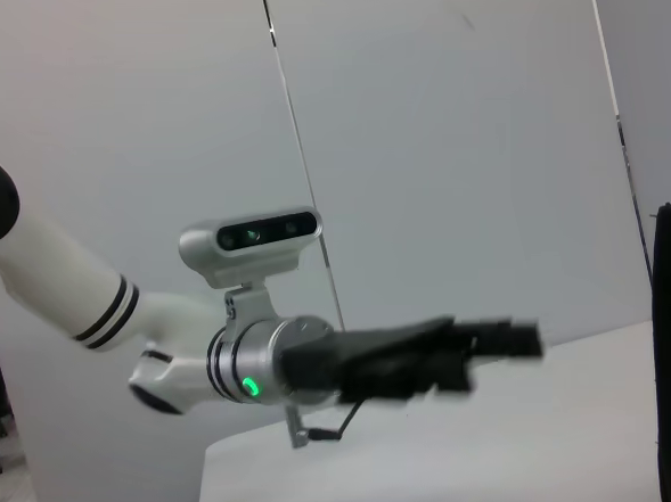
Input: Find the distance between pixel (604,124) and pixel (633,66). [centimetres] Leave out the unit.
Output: 8.0
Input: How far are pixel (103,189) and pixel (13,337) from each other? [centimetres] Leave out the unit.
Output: 21.4
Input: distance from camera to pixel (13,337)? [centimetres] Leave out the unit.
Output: 86.3
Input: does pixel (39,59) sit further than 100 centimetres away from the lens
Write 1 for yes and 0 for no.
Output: 0
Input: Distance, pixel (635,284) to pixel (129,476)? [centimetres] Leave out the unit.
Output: 71.0
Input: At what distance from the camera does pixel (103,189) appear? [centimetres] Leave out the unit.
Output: 86.2
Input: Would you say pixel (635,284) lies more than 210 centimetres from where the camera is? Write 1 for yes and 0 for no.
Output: 0
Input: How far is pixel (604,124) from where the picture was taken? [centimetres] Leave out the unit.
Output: 91.9
